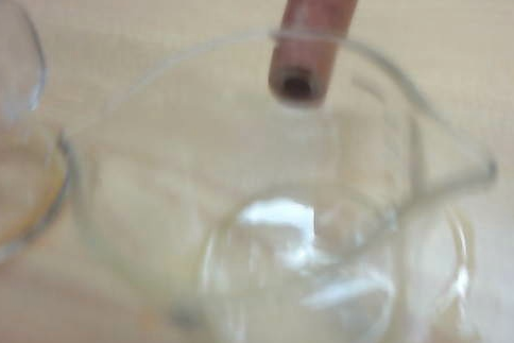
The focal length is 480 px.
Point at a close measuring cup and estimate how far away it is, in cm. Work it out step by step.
Pixel: (268, 218)
Edge pixels: (166, 312), (402, 73)
Size in the image = √((402 − 166)² + (312 − 73)²) = 336 px
Physical size ≈ 10.3 cm
Distance = focal length × physical size ÷ size in the image = 480 × 10.3 ÷ 336 = 14.7 cm
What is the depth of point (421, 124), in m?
0.147
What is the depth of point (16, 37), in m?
0.204
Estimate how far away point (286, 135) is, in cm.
15.2
